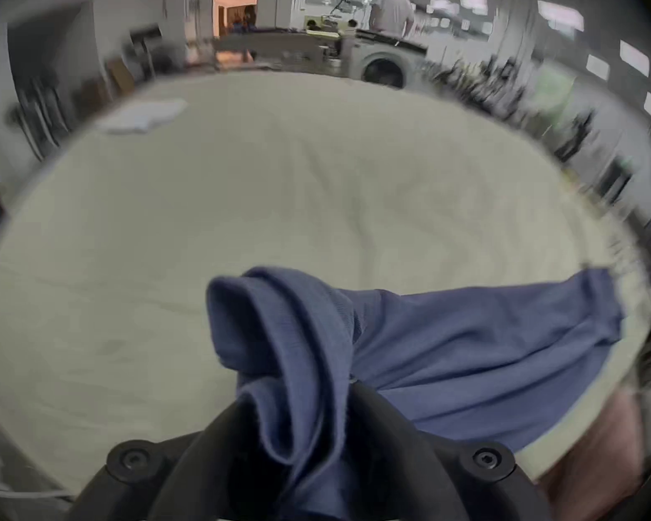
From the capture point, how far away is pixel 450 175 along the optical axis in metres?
0.317

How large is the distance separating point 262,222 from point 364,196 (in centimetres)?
12.1

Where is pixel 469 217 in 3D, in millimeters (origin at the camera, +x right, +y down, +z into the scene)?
(184, -54, 265)

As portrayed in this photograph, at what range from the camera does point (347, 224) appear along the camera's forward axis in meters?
0.239

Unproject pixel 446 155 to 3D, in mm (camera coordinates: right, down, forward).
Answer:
(216, -183, 357)

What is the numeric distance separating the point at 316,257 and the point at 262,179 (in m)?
0.135

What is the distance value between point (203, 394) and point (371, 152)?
360 millimetres

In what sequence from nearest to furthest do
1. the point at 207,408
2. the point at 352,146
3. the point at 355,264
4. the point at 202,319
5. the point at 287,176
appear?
1. the point at 207,408
2. the point at 202,319
3. the point at 355,264
4. the point at 287,176
5. the point at 352,146

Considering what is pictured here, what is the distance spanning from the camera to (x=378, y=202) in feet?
0.863

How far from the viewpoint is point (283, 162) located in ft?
0.984

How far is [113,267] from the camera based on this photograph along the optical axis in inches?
7.45

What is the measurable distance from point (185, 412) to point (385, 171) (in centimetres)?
34.5

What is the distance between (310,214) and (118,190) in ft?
1.029

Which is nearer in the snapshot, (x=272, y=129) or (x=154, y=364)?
(x=154, y=364)

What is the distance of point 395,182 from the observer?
291 mm

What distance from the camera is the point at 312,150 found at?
32.2 centimetres

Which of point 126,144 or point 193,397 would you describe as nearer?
point 193,397

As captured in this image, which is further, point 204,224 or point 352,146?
point 352,146

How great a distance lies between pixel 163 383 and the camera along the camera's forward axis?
0.134 m

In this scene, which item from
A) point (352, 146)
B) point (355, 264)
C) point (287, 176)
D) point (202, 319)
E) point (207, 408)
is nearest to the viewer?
point (207, 408)

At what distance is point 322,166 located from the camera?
0.299 m

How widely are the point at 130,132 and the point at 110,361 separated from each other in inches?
22.10

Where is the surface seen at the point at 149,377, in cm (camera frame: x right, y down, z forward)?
(-13.6, 9.3, 13.5)
